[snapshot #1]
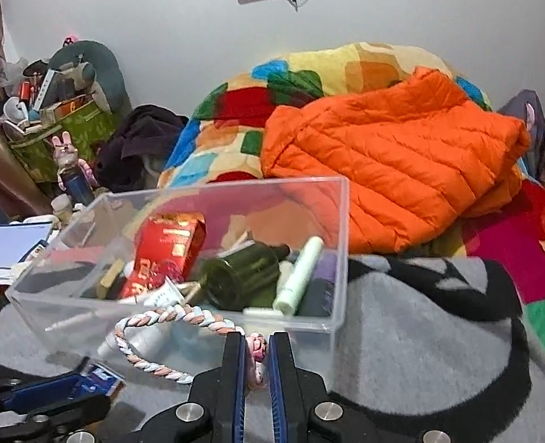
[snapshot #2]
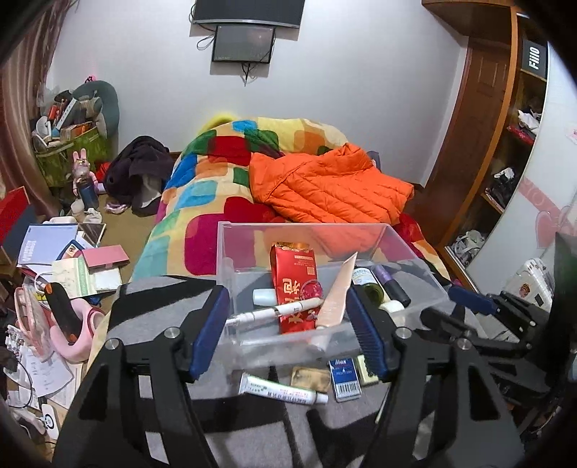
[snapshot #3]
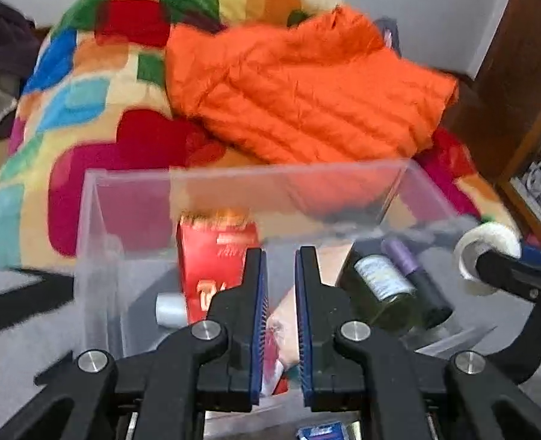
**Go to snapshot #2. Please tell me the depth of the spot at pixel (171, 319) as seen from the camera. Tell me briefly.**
Depth: 22cm.

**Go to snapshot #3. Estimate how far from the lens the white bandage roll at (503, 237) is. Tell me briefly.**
Roughly 17cm.

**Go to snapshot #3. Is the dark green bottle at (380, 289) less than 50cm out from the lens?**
yes

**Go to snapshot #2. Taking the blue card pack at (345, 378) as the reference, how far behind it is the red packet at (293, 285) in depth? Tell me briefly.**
By about 8cm.

